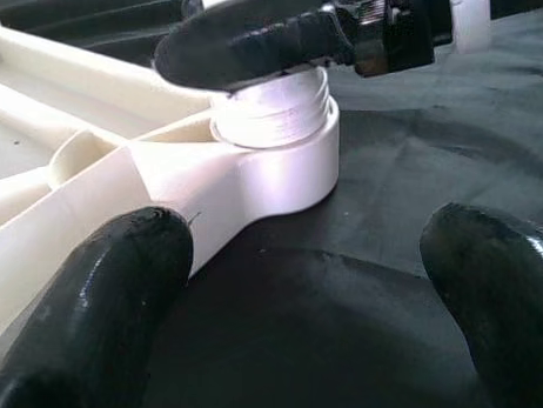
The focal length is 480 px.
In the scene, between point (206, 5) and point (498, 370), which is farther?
point (206, 5)

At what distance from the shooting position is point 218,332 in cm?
17.6

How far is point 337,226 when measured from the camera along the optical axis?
20.6 cm

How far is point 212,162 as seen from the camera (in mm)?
185

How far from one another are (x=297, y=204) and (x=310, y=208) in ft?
0.036

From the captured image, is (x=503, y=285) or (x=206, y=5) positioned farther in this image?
(x=206, y=5)

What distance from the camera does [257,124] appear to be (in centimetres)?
17.7

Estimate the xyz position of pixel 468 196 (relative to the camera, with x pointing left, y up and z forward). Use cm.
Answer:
(-8.4, 0.3, 20.7)

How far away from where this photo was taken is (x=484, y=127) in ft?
0.790

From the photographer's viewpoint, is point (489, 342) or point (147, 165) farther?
point (147, 165)

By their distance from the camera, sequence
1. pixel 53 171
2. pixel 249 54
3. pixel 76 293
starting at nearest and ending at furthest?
pixel 76 293 < pixel 249 54 < pixel 53 171

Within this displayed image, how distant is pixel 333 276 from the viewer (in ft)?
0.613

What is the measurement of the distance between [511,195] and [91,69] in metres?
0.234

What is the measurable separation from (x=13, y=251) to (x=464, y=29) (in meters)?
0.165

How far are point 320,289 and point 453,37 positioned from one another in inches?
3.87

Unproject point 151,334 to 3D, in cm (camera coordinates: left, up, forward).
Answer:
(2.0, -2.2, 8.1)

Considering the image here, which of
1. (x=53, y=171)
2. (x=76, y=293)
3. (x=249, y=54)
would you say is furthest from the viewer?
(x=53, y=171)

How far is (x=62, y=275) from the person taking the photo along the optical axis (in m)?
0.071

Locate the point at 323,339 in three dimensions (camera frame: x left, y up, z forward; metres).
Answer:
(-0.018, -0.047, 0.167)

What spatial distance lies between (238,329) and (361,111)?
14.8 centimetres

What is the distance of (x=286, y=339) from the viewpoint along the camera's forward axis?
0.169m

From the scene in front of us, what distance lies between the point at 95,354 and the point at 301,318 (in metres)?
0.121

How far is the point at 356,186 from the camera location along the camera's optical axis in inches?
8.77
